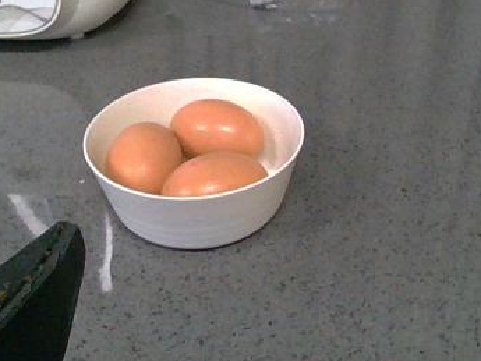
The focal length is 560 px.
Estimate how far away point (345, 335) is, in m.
0.241
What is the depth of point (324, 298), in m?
0.257
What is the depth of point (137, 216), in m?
0.270
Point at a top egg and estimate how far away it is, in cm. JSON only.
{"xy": [207, 126], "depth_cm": 31.5}
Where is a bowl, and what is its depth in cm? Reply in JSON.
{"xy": [186, 223], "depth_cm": 26.2}
